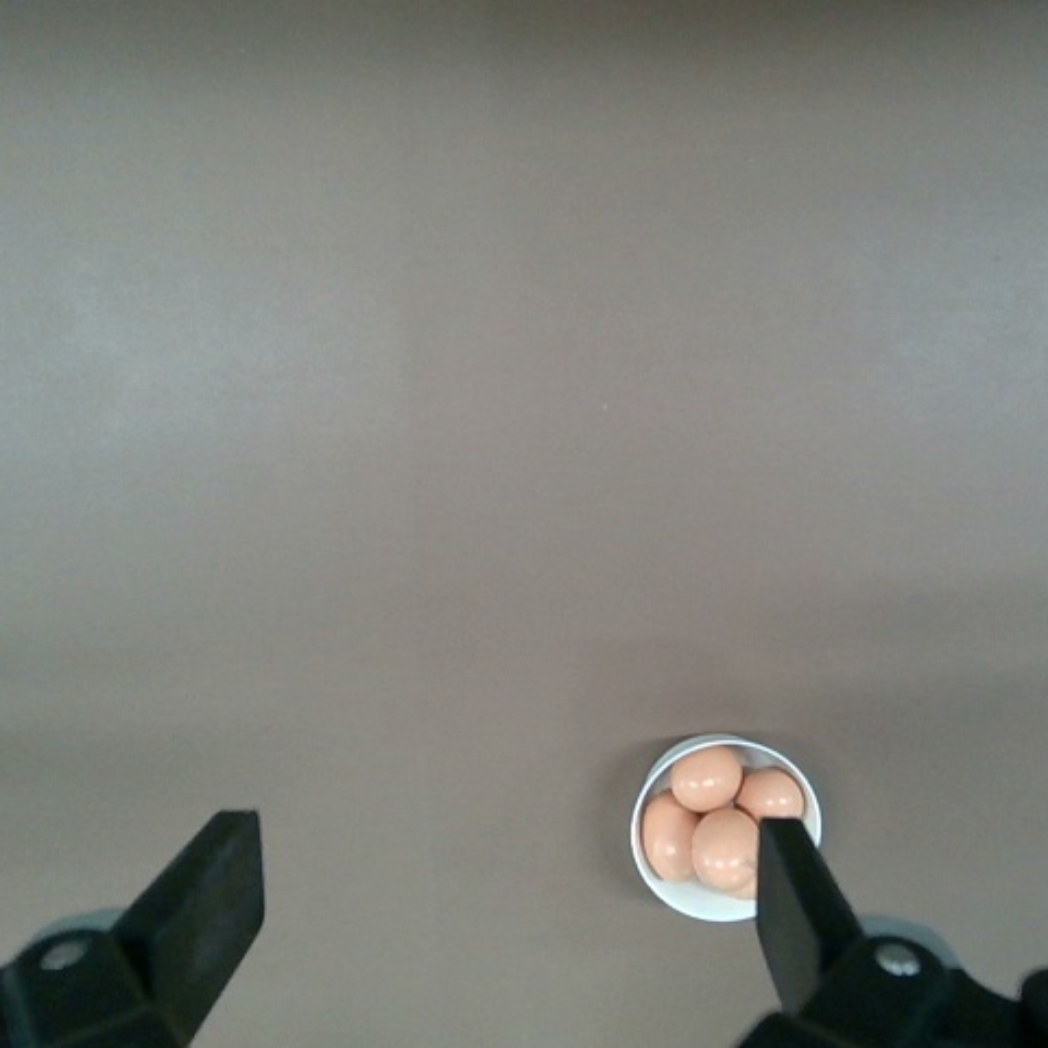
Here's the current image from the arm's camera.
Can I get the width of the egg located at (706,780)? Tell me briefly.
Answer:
A gripper closing on the egg located at (706,780) needs an opening of about 0.045m.
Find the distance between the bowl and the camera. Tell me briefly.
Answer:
The range from the camera to the bowl is 0.525m.
